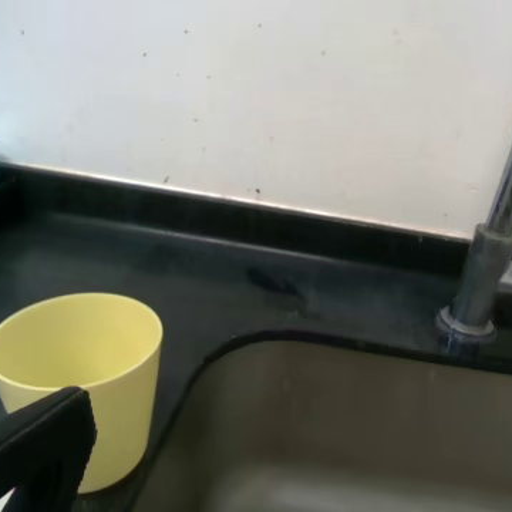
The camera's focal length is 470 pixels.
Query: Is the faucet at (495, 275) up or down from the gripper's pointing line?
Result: down
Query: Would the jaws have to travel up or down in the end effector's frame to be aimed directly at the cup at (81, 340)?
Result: down
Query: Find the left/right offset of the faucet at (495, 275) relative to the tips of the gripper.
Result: right by 14.5 cm
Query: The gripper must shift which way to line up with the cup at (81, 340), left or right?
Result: left
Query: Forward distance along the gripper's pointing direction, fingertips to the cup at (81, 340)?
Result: approx. 13.8 cm
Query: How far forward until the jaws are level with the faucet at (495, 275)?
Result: approx. 27.5 cm
